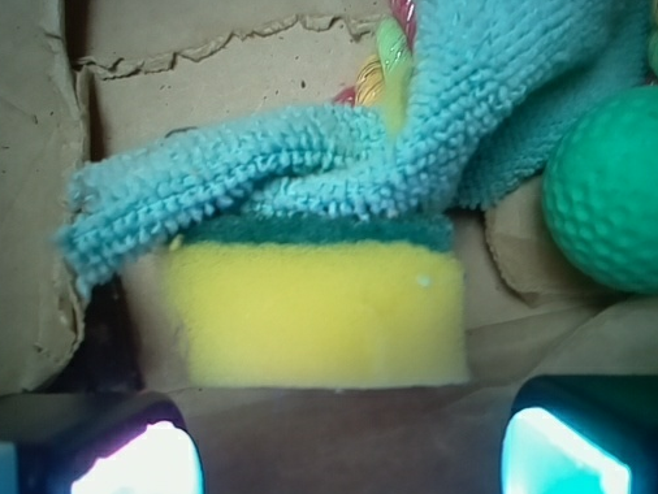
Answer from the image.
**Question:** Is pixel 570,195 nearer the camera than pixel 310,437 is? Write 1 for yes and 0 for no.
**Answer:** 1

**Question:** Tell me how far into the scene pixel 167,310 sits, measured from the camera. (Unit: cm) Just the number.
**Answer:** 11.4

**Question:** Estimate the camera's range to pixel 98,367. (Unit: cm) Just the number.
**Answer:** 11.3

